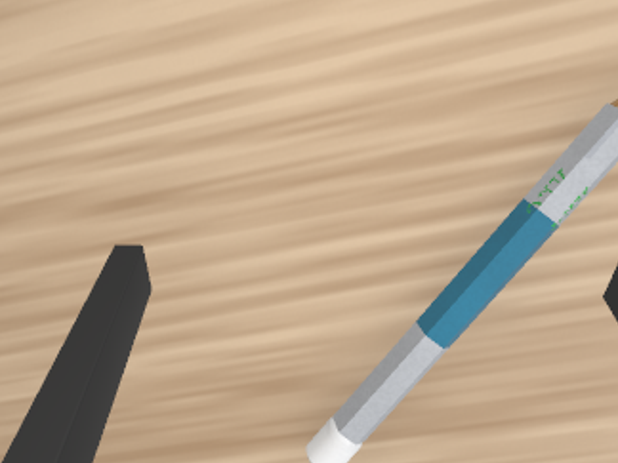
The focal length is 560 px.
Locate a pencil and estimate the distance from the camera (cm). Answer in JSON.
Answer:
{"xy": [489, 271], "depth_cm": 11.2}

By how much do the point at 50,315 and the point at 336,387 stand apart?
71 millimetres

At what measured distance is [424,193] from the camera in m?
0.119

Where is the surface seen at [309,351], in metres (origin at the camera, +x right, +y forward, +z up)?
(0.000, 0.130, -0.028)

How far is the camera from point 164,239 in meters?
0.129

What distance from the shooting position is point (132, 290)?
0.095m

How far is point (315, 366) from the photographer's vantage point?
13.1 centimetres

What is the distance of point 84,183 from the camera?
0.422 ft

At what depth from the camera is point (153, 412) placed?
13.9 centimetres

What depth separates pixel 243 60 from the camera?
118mm

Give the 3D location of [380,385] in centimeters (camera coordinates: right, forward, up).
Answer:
(1.5, 12.1, -3.3)

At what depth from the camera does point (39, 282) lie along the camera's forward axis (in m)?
0.136
